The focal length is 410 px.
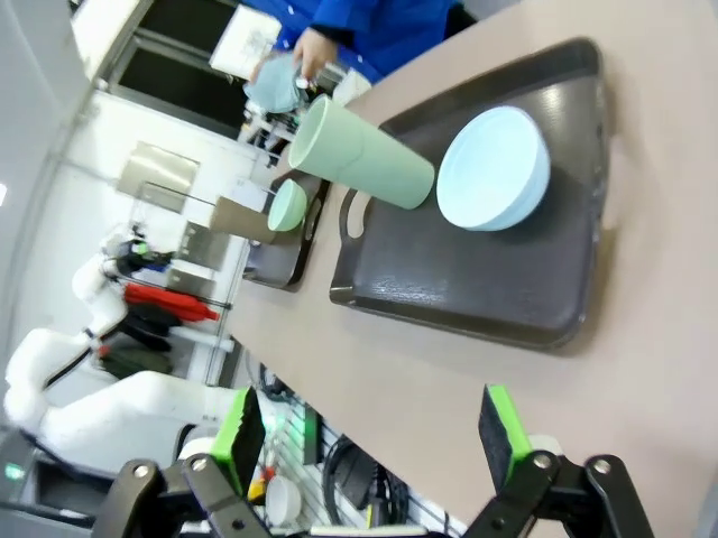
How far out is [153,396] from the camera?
0.845m

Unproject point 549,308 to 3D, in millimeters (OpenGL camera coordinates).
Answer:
(146, -24, -299)

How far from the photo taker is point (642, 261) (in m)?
0.242

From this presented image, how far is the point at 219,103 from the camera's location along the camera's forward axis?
415.5cm

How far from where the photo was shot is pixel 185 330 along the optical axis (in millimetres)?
4206

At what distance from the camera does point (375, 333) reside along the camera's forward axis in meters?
0.503

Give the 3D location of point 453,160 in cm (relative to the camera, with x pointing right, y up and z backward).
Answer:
(8.5, 11.2, -37.1)

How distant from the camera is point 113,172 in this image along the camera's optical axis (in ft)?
12.054

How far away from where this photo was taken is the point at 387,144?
0.433 m

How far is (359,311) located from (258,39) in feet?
10.730

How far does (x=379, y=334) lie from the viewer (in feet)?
1.627

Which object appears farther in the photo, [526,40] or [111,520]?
[526,40]

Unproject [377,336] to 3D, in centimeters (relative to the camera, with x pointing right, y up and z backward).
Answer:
(1.6, -7.2, -49.8)

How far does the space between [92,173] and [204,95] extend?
59.96 inches

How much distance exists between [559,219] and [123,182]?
4490mm

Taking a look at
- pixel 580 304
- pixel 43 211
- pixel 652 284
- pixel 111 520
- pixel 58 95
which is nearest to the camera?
pixel 111 520

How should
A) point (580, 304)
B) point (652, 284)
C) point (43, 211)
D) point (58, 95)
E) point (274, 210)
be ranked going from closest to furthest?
1. point (652, 284)
2. point (580, 304)
3. point (274, 210)
4. point (58, 95)
5. point (43, 211)

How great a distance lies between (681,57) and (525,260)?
0.233 m

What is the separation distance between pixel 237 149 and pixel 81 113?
1.888m

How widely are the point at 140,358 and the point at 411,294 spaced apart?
431.6 cm

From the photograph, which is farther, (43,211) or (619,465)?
(43,211)

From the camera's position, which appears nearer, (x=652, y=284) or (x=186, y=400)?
(x=652, y=284)

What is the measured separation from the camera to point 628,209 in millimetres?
259
